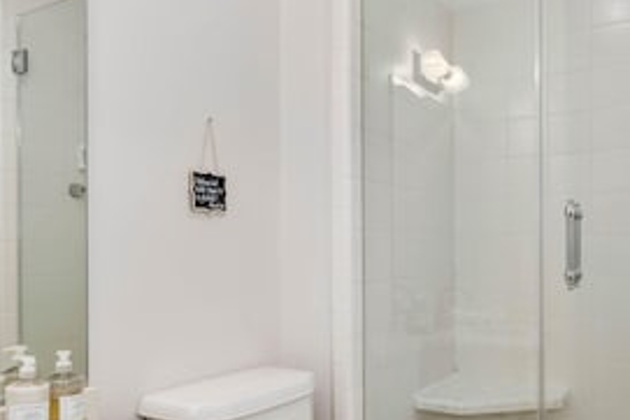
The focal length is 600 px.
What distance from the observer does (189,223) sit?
61.2 inches

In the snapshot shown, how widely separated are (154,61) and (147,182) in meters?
0.30

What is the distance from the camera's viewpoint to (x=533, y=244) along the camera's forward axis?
7.51 ft

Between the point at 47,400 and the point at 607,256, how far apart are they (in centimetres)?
190

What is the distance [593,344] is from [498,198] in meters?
0.65

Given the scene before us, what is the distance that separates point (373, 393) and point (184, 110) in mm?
1056

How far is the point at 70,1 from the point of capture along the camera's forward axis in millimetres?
1296

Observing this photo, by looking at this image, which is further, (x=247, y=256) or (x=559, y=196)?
(x=559, y=196)

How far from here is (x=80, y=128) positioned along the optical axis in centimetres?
129

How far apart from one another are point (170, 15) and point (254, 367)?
99 cm

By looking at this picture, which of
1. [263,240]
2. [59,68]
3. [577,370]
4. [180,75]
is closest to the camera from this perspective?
[59,68]

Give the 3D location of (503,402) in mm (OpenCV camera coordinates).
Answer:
(699, 721, 2165)

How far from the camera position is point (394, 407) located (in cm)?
200

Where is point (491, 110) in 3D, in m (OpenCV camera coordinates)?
(0.70, -0.38, 2.39)

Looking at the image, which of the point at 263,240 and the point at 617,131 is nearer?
the point at 263,240

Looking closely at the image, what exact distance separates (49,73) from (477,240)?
1.70 meters

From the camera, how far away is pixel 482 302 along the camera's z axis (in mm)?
2341

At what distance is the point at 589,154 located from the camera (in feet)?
7.18

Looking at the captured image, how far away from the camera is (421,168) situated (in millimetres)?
2268

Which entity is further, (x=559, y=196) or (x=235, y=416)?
(x=559, y=196)

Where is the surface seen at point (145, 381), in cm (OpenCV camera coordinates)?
(-40, 41, 138)

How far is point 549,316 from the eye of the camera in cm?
220

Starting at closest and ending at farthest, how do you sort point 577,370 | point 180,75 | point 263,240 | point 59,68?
point 59,68, point 180,75, point 263,240, point 577,370
